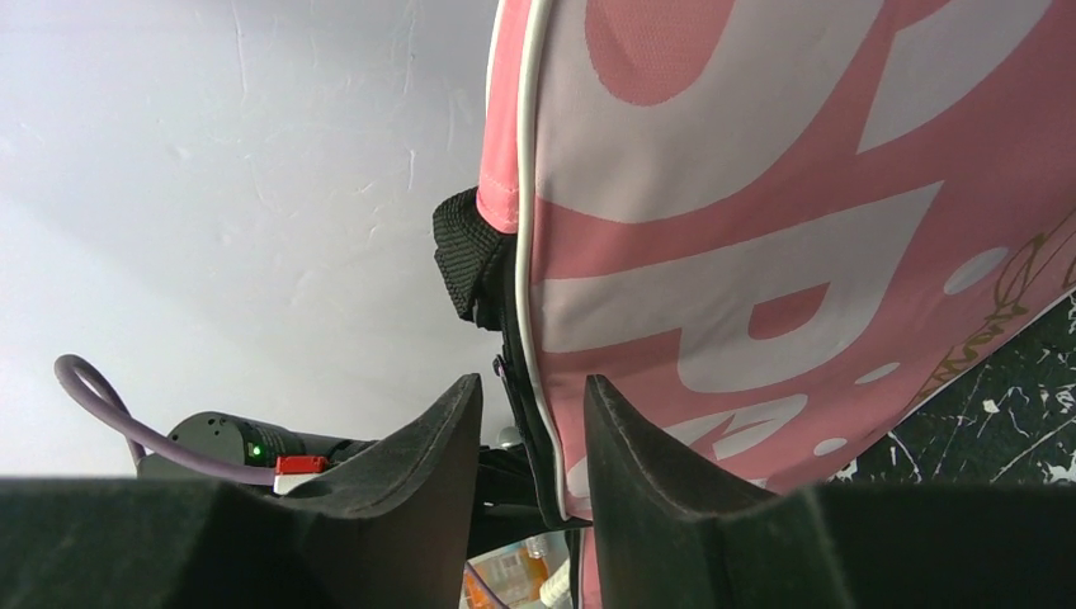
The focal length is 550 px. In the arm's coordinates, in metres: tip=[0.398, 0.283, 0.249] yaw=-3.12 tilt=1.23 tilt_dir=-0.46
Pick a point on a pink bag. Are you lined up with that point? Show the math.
Pink bag: at (778, 180)
Going straight down, the gripper lands at: (655, 358)
Error right in the picture: about 0.025 m
Error up in the picture: about 0.055 m
Picture right, in the arm's axes = (cos(yaw), sin(yaw)) = (cos(-3.12), sin(-3.12)) = (-1.000, -0.022)
Picture up, in the arm's axes = (-sin(yaw), cos(yaw)) = (0.022, -1.000)
Move = error right * picture right + error up * picture up = 0.025 * (-1.000, -0.022) + 0.055 * (0.022, -1.000) = (-0.024, -0.056) m
Target = tip + move = (0.398, 0.283) + (-0.024, -0.056) = (0.374, 0.227) m
Length of the move = sqrt((-0.024)^2 + (-0.056)^2) = 0.061 m
Lined up (within 0.02 m)? 0.061 >= 0.02, so no
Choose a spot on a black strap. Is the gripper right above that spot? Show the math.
Black strap: at (472, 246)
Going straight down, the gripper lands at: (655, 358)
Error right in the picture: about 0.004 m
Error up in the picture: about 0.042 m
Picture right, in the arm's axes = (cos(yaw), sin(yaw)) = (cos(-3.12), sin(-3.12)) = (-1.000, -0.022)
Picture up, in the arm's axes = (-sin(yaw), cos(yaw)) = (0.022, -1.000)
Move = error right * picture right + error up * picture up = 0.004 * (-1.000, -0.022) + 0.042 * (0.022, -1.000) = (-0.003, -0.042) m
Target = tip + move = (0.398, 0.283) + (-0.003, -0.042) = (0.395, 0.241) m
Length of the move = sqrt((-0.003)^2 + (-0.042)^2) = 0.042 m
Lined up (within 0.02 m)? 0.042 >= 0.02, so no
